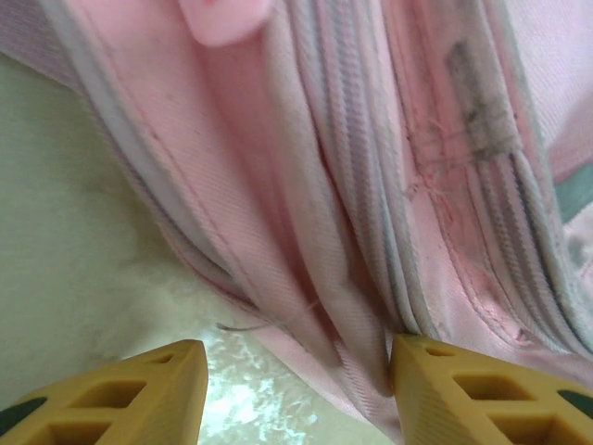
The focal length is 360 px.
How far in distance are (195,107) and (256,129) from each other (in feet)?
0.044

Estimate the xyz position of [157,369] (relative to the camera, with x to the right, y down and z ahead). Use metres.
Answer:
(-0.028, 0.031, 0.075)

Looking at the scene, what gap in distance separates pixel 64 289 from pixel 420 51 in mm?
100

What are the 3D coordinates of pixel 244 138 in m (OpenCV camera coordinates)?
(-0.011, -0.018, 0.079)

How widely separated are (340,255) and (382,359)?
0.030 m

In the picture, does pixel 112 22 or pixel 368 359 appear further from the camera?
pixel 368 359

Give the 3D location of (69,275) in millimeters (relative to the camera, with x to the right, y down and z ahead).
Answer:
(-55, 14, 89)

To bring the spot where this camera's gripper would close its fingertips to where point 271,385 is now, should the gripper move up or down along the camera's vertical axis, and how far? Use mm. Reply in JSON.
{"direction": "down", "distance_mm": 26}

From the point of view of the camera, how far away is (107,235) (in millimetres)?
94

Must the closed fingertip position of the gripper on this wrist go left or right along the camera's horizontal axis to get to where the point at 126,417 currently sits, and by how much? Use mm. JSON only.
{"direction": "left", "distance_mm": 28}

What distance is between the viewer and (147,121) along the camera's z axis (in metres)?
0.072

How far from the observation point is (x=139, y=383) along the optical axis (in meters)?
0.071

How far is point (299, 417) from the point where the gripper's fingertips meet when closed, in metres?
0.065

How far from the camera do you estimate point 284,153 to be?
7.4cm

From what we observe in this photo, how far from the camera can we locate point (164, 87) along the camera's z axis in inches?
2.86

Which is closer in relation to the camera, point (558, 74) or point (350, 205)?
point (350, 205)

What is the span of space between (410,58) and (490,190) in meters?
0.034

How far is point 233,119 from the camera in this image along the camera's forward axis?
3.06 inches

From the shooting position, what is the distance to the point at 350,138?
7.1cm

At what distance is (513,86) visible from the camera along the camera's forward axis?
72mm

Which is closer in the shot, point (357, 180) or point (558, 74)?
point (357, 180)

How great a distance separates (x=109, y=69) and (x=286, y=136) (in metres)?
0.036

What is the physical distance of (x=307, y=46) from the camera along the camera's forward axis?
0.212ft

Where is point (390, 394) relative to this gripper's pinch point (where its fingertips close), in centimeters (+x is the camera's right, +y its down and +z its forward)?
(2.4, 1.1, -0.2)
